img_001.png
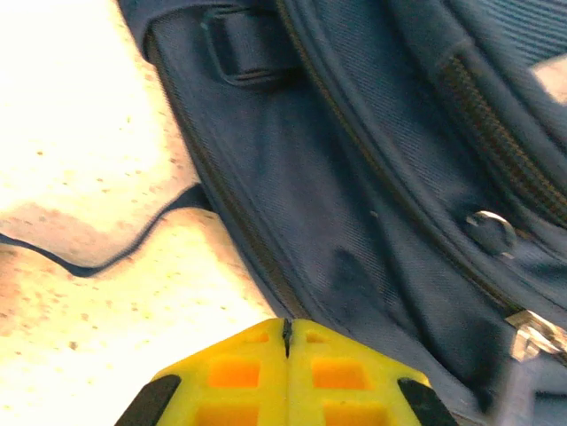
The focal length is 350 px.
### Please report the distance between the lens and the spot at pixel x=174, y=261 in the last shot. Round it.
6 in

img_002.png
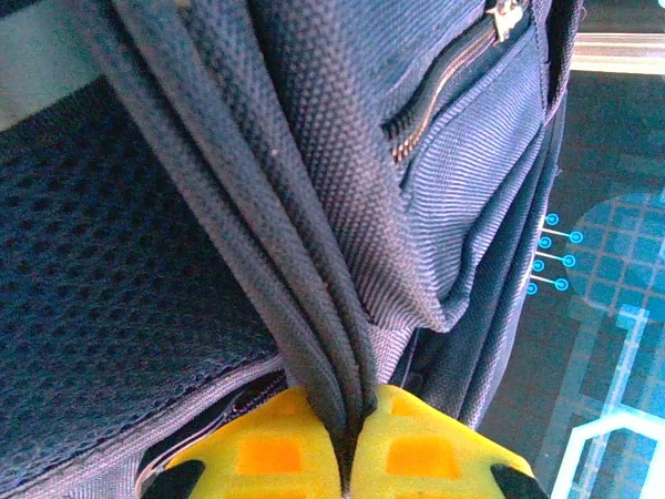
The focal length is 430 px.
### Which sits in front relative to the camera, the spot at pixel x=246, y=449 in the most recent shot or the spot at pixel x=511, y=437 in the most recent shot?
The spot at pixel x=246, y=449 in the most recent shot

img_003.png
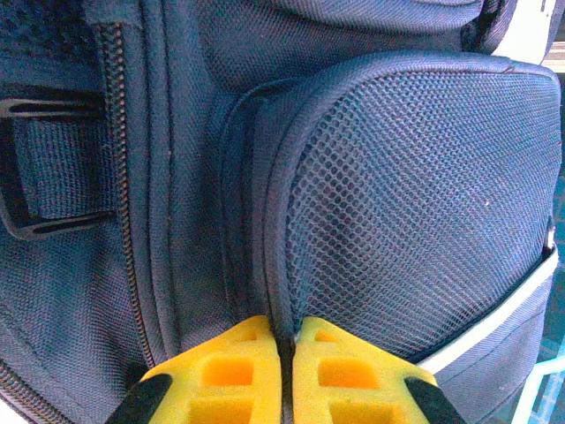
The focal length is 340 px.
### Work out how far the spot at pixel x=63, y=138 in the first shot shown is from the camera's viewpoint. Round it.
6 in

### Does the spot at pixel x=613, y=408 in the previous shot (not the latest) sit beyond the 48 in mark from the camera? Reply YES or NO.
NO

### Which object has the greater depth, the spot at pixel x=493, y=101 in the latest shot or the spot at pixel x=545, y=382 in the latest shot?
The spot at pixel x=545, y=382 in the latest shot

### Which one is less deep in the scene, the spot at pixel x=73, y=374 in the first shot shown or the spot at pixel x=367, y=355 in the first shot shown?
The spot at pixel x=367, y=355 in the first shot shown

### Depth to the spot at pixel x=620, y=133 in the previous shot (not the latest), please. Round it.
24 in

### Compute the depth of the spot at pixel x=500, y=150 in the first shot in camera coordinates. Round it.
3 in

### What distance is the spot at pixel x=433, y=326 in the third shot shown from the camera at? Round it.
4 in

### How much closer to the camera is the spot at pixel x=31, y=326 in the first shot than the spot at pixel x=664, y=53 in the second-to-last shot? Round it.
17 in

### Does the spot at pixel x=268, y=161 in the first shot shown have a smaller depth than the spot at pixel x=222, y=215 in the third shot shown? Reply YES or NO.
NO

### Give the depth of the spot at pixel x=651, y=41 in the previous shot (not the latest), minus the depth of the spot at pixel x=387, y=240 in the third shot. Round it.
19 in

